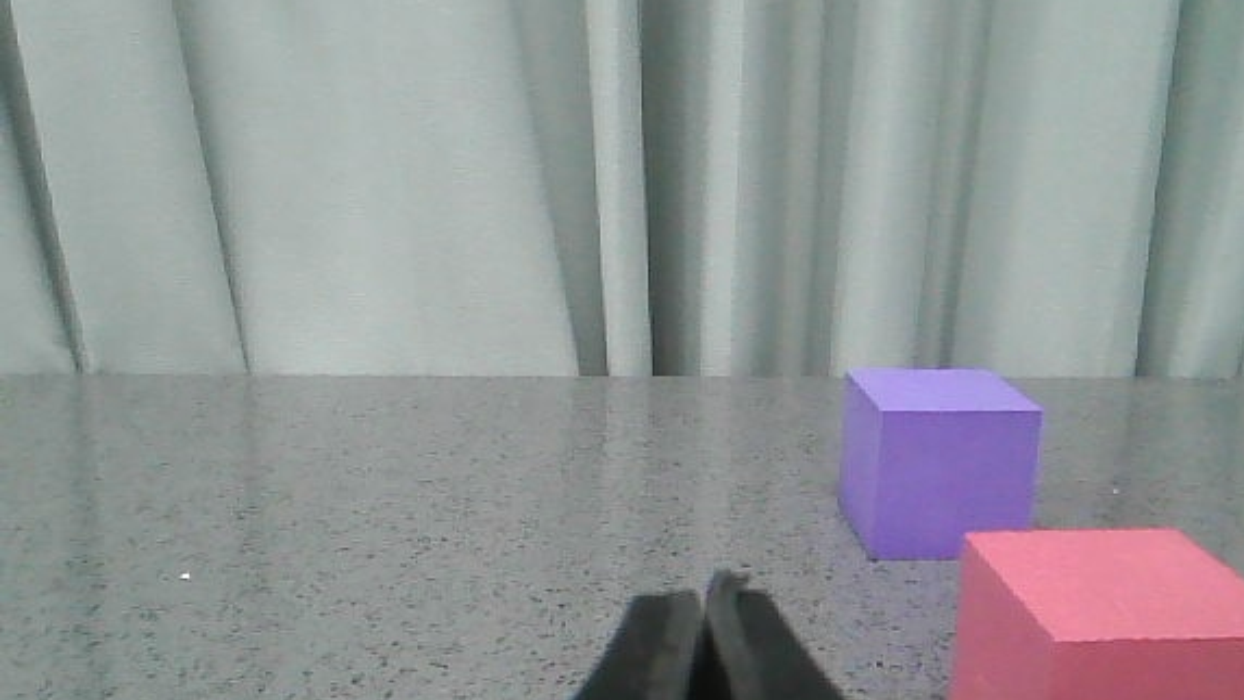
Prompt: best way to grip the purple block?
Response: Close the jaws on two opposite side faces.

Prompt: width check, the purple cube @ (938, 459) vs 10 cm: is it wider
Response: Nope

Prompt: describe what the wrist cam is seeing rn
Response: A speckled grey stone-like surface with a pale grey-green curtain hanging behind it. On the right there's a purple cube, with a pink-red cube nearer the camera and partly cut off by the frame. The tips of a dark gripper show at the bottom, and the left side of the surface is mostly empty.

